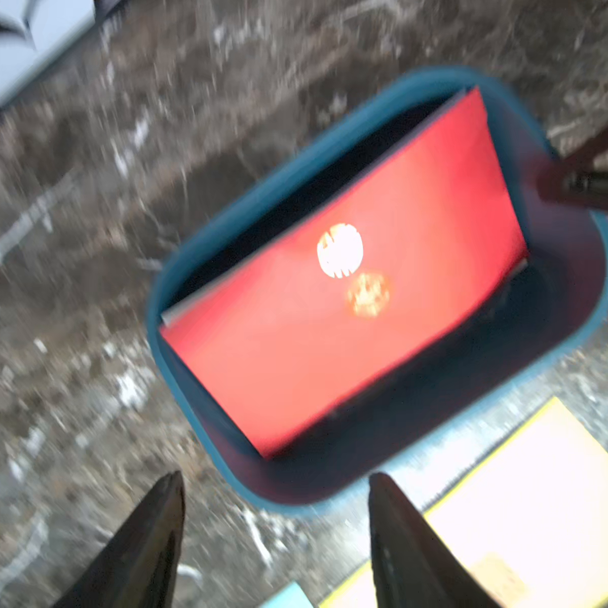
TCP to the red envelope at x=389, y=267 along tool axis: 0.13 m
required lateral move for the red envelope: right
